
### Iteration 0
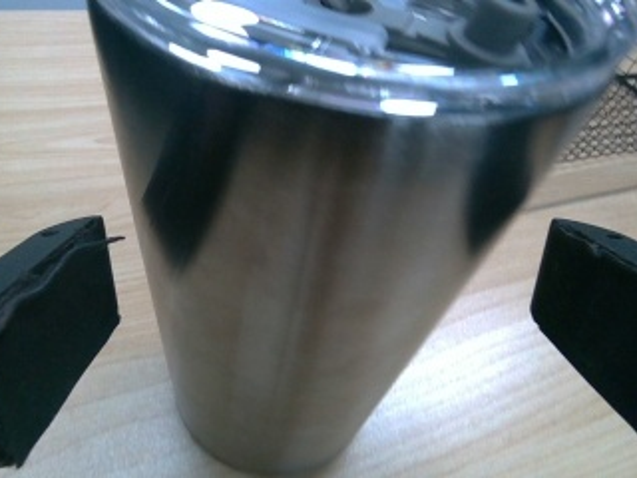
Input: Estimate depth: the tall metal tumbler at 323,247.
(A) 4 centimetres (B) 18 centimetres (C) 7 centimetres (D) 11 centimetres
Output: (C) 7 centimetres

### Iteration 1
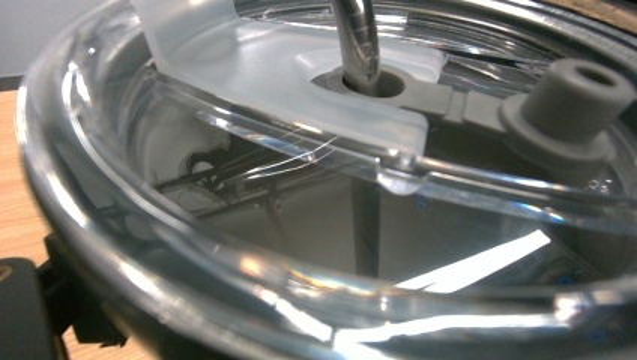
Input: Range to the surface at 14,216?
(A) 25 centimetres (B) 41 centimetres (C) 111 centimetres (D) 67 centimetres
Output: (A) 25 centimetres
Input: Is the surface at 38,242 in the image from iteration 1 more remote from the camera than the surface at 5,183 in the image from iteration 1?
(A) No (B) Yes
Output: (A) No
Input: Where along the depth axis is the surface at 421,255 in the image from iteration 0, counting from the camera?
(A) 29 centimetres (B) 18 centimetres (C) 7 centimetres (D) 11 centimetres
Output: (C) 7 centimetres

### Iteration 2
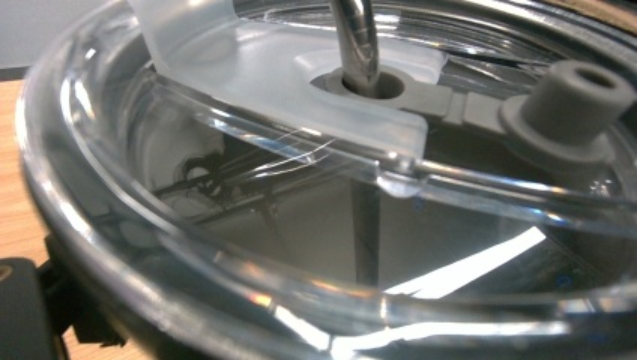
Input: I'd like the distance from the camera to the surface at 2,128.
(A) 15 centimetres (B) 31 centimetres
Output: (B) 31 centimetres
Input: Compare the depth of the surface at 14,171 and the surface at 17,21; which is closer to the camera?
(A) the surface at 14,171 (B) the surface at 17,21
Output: (A) the surface at 14,171
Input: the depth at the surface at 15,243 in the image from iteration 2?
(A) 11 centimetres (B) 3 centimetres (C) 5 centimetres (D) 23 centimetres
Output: (D) 23 centimetres
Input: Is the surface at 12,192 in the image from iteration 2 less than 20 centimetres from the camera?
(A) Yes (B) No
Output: (B) No
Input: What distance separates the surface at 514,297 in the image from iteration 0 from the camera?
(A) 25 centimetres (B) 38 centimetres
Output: (A) 25 centimetres
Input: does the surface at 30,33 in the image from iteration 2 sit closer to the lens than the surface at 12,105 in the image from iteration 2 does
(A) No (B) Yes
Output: (A) No
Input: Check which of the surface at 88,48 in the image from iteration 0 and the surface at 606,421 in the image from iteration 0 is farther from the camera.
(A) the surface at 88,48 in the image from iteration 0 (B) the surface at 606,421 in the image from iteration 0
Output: (A) the surface at 88,48 in the image from iteration 0
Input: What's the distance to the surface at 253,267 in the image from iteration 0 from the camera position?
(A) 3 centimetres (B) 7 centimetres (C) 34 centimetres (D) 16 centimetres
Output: (B) 7 centimetres
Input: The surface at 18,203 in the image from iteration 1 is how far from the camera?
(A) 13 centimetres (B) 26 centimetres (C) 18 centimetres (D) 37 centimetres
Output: (B) 26 centimetres
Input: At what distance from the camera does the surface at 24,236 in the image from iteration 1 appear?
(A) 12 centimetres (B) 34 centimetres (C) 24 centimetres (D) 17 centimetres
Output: (C) 24 centimetres
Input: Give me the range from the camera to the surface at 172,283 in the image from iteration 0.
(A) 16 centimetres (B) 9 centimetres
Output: (B) 9 centimetres
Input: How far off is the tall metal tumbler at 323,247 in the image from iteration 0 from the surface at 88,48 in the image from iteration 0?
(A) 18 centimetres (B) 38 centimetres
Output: (B) 38 centimetres
